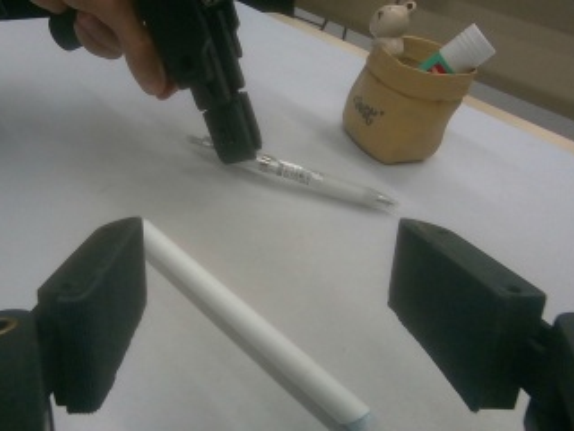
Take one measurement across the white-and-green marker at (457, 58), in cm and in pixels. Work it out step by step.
Physical size ≈ 2.3 cm
Endpoints: (446, 44), (466, 70)
Size in pixels = √((466 - 446)² + (70 - 44)²) = 33 px
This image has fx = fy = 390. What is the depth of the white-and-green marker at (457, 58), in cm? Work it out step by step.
Depth = focal length × physical size / size in pixels = 390 × 2.3 / 33 = 27.2 cm
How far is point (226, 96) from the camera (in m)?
0.235
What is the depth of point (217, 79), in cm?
22.8
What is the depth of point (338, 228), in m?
0.252
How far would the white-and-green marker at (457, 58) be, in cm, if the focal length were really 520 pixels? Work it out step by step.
Depth = focal length × physical size / size in pixels = 520 × 2.3 / 33 = 36.2 cm
